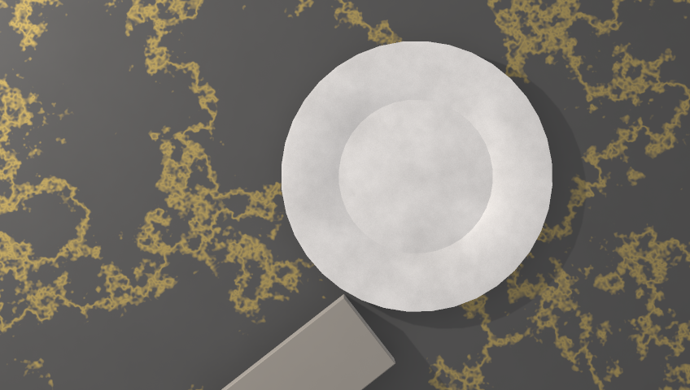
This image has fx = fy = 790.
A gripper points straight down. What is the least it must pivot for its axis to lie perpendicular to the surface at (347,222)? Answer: 18 deg
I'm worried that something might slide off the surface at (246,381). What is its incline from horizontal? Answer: 0 deg
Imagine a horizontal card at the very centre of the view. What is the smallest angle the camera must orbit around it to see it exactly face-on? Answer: 1 deg
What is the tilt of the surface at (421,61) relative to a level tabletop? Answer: 8 deg
